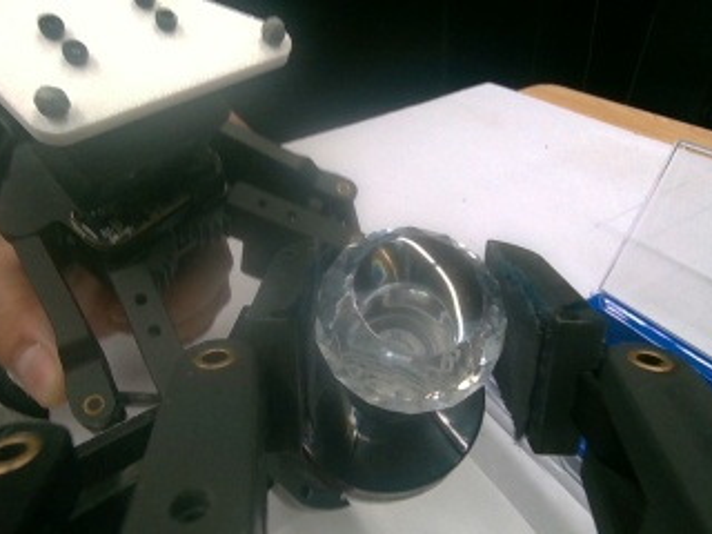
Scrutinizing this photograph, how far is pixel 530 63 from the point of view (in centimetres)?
138.5

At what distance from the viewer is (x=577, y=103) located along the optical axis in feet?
1.793

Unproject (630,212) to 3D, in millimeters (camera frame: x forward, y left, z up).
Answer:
(342, -197, 39)

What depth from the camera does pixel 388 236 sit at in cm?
9.0

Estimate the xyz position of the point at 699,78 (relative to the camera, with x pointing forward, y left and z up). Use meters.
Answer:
(1.263, -0.916, 0.502)

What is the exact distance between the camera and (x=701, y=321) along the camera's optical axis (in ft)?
0.833

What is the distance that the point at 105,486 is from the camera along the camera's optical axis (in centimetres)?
6.3

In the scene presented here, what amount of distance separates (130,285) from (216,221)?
35mm

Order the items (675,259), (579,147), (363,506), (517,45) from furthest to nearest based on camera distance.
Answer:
(517,45) > (579,147) > (675,259) > (363,506)

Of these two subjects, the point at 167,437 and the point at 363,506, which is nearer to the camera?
the point at 167,437

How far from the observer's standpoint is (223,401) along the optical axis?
6.2 cm

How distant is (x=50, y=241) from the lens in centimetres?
13.4

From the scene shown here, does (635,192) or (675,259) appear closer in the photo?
(675,259)

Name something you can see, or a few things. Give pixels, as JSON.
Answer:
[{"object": "clear faceted knob", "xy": [408, 319]}]

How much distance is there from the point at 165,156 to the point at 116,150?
0.016 m

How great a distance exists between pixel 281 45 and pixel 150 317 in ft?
0.261

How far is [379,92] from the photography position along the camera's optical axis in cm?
118.4

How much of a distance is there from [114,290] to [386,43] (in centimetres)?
113.7
